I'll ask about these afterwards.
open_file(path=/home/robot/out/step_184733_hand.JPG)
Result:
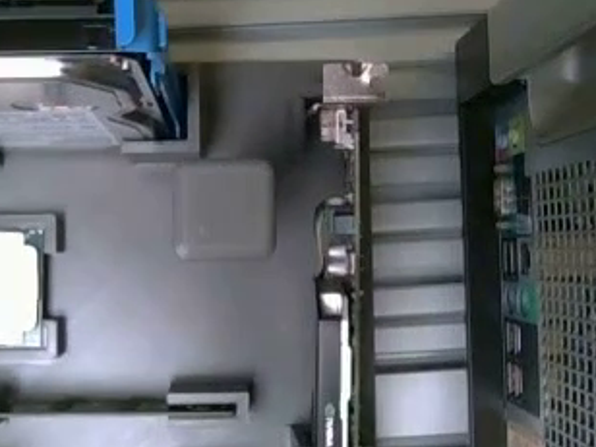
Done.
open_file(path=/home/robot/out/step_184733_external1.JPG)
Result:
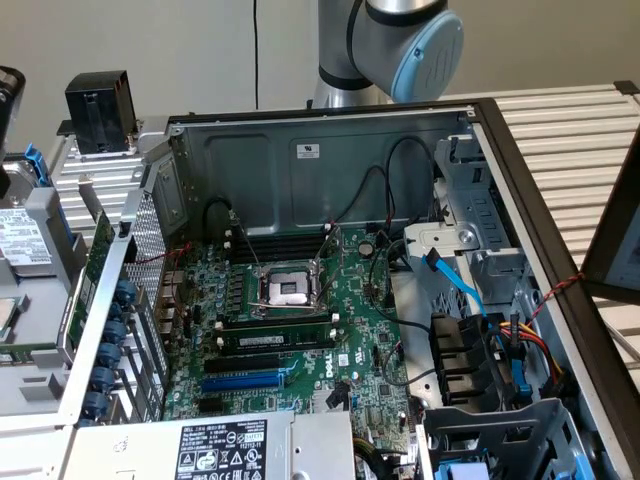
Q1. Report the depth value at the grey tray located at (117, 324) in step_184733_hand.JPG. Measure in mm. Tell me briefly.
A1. Estimated at 344 millimeters.

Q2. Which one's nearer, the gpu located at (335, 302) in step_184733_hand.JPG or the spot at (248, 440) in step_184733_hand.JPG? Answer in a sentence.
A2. The gpu located at (335, 302) in step_184733_hand.JPG is in front.

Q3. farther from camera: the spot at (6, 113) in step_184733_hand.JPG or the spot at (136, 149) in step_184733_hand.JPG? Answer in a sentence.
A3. My answer is the spot at (136, 149) in step_184733_hand.JPG.

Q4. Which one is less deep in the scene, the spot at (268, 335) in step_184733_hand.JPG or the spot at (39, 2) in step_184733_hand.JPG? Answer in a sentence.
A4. The spot at (39, 2) in step_184733_hand.JPG is closer to the camera.

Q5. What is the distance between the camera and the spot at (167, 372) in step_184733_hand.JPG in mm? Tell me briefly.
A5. Around 346 millimeters.

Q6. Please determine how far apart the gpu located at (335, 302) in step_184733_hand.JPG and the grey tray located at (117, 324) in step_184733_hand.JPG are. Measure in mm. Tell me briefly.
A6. Roughly 119 millimeters in a straight line.

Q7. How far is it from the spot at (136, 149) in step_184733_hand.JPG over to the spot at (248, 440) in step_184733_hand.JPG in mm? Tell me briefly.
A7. Roughly 142 millimeters in a straight line.

